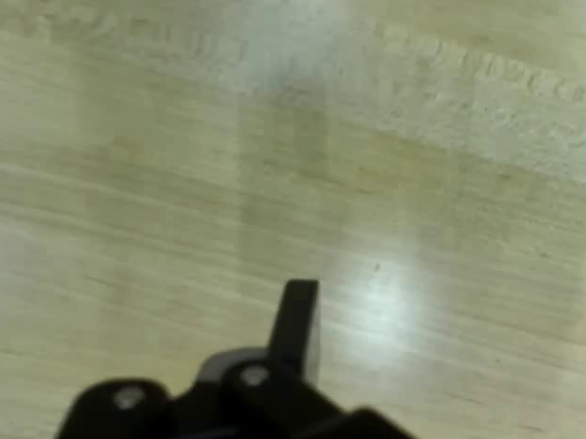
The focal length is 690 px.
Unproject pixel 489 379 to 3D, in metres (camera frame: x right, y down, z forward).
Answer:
(0.062, 0.051, 0.209)

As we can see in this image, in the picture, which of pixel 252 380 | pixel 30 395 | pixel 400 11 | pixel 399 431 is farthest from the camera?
pixel 30 395

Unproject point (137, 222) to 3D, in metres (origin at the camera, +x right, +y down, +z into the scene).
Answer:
(-0.042, 0.001, 0.198)

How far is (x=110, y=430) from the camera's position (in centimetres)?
10.1

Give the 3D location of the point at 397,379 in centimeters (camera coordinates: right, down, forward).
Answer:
(3.3, 5.1, 21.3)

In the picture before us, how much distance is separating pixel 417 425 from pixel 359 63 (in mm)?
119

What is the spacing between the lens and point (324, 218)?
191 mm

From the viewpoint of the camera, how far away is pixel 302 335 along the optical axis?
0.420ft

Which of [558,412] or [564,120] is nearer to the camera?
[564,120]

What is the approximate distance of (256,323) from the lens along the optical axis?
0.684 feet

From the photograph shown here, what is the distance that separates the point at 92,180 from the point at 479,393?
0.433 ft

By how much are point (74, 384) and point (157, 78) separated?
104 mm

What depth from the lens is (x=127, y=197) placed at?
19.5 centimetres

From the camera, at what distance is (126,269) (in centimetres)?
20.5

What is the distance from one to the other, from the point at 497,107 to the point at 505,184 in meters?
0.022

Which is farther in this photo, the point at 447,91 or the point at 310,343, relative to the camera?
the point at 447,91

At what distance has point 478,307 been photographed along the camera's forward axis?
19.8cm

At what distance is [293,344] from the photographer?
126 mm

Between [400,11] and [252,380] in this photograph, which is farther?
[400,11]

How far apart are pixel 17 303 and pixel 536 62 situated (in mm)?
162

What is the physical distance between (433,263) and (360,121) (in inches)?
1.85

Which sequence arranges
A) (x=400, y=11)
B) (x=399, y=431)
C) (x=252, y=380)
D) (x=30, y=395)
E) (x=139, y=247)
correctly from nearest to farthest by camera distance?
(x=399, y=431) → (x=252, y=380) → (x=400, y=11) → (x=139, y=247) → (x=30, y=395)

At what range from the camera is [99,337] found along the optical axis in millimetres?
216
